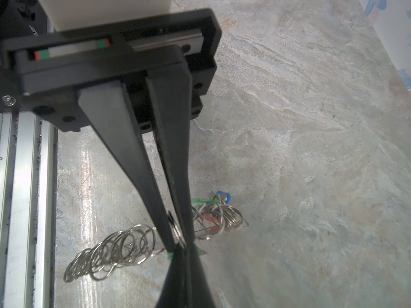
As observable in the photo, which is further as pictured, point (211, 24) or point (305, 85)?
point (305, 85)

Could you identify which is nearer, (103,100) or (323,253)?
(103,100)

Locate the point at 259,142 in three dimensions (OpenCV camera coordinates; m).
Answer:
(0.088, -0.018, 0.305)

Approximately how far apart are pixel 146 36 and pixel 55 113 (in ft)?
0.189

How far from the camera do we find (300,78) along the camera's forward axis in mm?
371

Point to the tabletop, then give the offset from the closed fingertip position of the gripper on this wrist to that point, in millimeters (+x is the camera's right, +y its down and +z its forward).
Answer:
(298, 160), offset (168, -41, 222)

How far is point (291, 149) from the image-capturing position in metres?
0.318

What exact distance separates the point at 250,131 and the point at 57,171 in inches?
11.59

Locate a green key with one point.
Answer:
(171, 255)

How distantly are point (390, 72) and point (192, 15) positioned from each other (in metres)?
0.563

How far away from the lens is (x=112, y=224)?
0.212 meters

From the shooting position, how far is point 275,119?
0.328 m

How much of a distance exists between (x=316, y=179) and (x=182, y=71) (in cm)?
31.3

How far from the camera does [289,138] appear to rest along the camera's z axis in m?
0.323

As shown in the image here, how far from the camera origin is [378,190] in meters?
0.341

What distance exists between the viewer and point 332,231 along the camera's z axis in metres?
0.295

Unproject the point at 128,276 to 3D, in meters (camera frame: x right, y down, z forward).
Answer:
(-0.096, 0.141, 0.203)

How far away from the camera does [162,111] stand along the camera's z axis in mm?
76

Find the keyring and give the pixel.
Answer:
(111, 253)

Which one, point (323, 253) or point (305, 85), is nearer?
point (323, 253)
